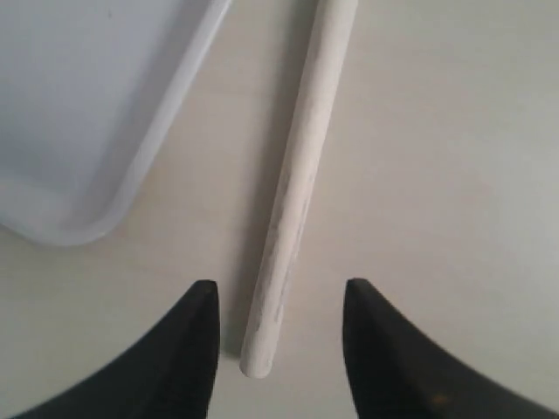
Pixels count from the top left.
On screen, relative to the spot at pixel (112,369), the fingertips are higher.
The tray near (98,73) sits 0.116 m from the gripper's fingertips.
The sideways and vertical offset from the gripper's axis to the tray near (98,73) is 0.070 m to the left and 0.058 m up.
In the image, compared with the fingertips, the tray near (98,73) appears higher.
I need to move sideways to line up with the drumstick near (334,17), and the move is 0.020 m to the right.
